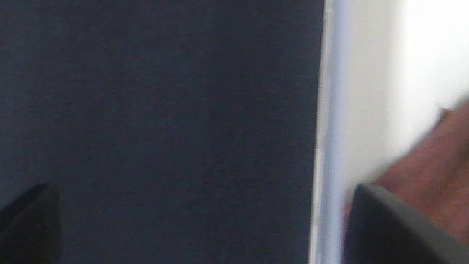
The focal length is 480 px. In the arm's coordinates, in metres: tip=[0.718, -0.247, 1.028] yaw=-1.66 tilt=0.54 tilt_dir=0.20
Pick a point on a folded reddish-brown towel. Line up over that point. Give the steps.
Folded reddish-brown towel: pixel (454, 171)
Spot straight below the gripper: (251, 184)
Gap right in the image ≈ 0.154 m
Gap up in the image ≈ 0.013 m
Image right, in the arm's axes = (cos(yaw), sin(yaw)) = (cos(-1.66), sin(-1.66)) = (-0.089, -0.996)
Image up, in the arm's axes = (-sin(yaw), cos(yaw)) = (0.996, -0.089)
Move = gap right · image right + gap up · image up = 0.154 · (-0.089, -0.996) + 0.013 · (0.996, -0.089) = (-0.001, -0.155) m
Target = tip + move = (0.718, -0.247) + (-0.001, -0.155) = (0.717, -0.402) m
Distance to move = √((-0.001)² + (-0.155)²) = 0.155 m
Already lined up (within 0.02 m)? 0.155 ≥ 0.02, so no
